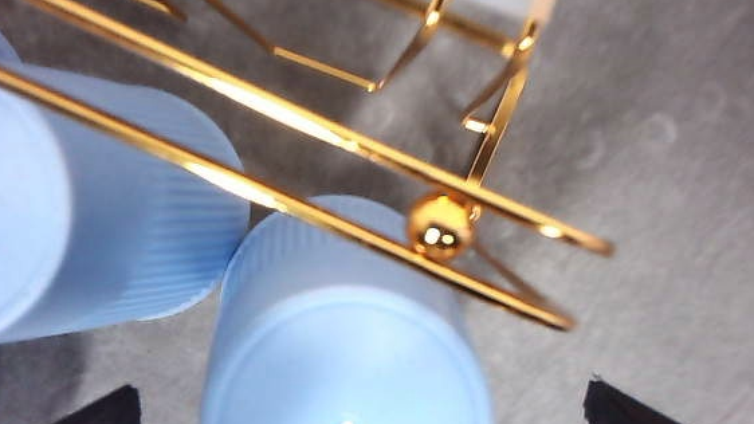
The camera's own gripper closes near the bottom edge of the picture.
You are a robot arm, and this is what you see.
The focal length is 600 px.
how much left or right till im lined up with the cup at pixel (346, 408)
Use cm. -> Left 0.4 cm.
